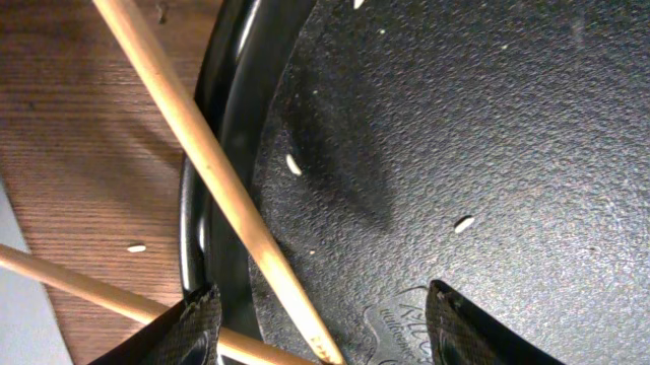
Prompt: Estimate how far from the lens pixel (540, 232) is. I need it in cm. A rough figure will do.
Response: 11 centimetres

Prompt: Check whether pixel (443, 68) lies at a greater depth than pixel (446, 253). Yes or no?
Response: no

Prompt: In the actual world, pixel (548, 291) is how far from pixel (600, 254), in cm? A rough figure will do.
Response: 2 centimetres

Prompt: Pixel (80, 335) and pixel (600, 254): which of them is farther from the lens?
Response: pixel (80, 335)

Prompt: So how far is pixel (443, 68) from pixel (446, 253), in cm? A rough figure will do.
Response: 6 centimetres

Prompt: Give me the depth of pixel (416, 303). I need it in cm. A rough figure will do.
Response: 12 centimetres

